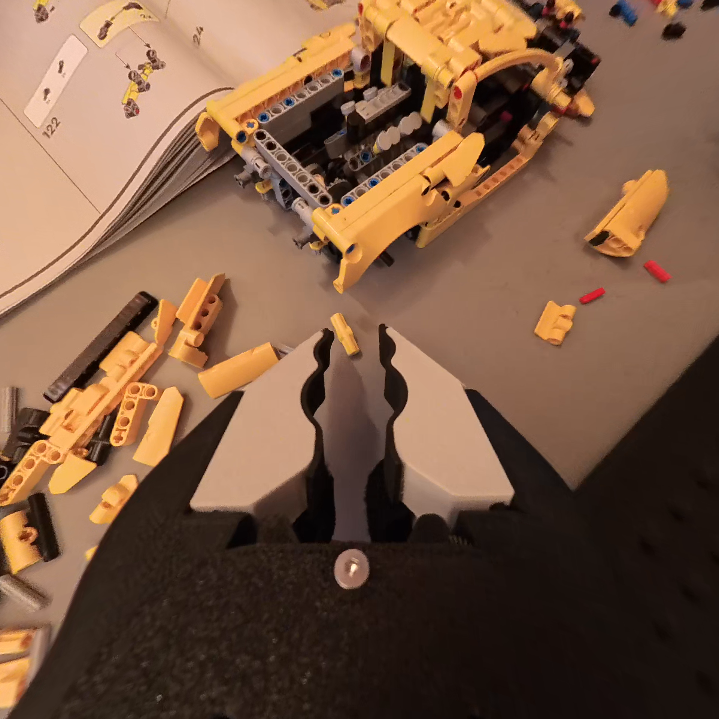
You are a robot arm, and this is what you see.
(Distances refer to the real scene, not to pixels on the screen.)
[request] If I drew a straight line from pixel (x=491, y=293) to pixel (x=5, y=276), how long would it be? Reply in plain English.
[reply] Around 27.5 cm, point to point.
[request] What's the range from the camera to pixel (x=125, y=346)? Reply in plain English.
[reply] Pixel (x=125, y=346) sits about 16.0 cm away.
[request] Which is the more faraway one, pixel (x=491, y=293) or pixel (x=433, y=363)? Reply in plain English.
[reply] Pixel (x=491, y=293) is more distant.
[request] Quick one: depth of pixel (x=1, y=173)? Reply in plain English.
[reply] Roughly 18.0 cm from the viewpoint.
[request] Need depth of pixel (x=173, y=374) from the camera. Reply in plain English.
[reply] Roughly 16.2 cm from the viewpoint.
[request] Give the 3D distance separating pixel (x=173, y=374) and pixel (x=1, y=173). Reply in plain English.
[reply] Somewhere around 16.6 cm.
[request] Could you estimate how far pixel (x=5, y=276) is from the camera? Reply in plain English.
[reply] It's about 16.6 cm away.
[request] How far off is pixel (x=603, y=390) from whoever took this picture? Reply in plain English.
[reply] Somewhere near 17.1 cm.
